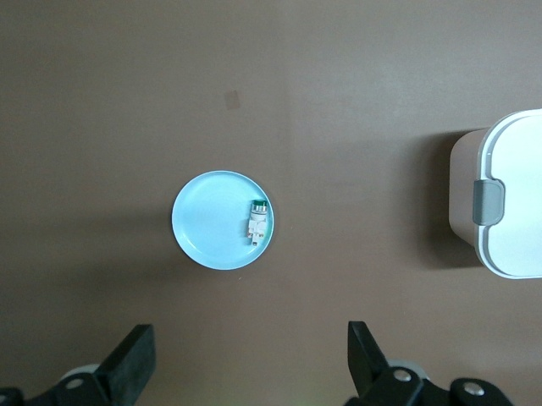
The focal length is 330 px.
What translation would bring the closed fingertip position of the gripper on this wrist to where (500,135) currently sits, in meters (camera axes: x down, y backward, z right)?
(-0.157, -0.268, 0.311)

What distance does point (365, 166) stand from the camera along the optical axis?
594 mm

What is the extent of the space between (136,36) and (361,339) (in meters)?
0.608

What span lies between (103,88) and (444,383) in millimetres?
874

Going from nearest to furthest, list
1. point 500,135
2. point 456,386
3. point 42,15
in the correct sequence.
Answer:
point 456,386
point 500,135
point 42,15

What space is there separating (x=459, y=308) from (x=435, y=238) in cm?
15.5

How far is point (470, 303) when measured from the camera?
0.641 metres

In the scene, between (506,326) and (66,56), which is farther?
(506,326)

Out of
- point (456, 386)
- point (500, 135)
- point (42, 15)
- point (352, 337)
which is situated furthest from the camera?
point (42, 15)

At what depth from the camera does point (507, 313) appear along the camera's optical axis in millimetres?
645

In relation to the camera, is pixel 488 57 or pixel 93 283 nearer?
pixel 488 57

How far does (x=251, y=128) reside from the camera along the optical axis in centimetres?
58.2

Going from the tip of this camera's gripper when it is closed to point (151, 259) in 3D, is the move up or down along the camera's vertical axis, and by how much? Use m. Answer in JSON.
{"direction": "down", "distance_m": 0.039}

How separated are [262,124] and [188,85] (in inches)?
5.67

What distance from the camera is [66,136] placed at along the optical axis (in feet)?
1.920

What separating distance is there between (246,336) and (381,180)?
0.401 metres

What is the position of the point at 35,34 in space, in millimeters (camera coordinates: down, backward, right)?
(-294, -554, -406)

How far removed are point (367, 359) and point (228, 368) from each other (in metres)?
0.631

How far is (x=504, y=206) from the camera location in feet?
1.467

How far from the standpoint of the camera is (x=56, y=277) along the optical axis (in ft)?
2.079

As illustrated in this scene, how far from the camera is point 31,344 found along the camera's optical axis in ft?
2.163

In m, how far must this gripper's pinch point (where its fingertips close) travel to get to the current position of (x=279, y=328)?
0.521

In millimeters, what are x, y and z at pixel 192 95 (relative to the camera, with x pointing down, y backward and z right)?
(-195, -572, -142)

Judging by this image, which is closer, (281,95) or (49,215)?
(281,95)

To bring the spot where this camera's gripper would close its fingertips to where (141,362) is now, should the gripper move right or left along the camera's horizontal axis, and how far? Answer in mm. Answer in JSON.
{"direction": "left", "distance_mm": 44}

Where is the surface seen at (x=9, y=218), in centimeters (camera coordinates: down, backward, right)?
(2.3, -61.2, -49.7)

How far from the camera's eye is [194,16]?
54.8 centimetres
